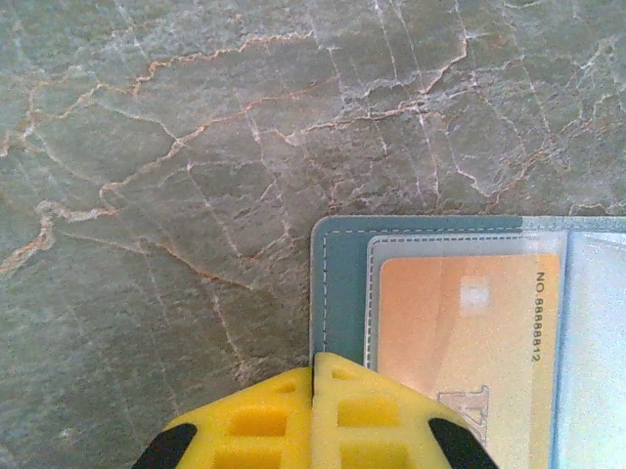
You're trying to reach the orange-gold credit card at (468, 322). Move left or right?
The answer is right.
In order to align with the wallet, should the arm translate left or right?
From what I can see, right.
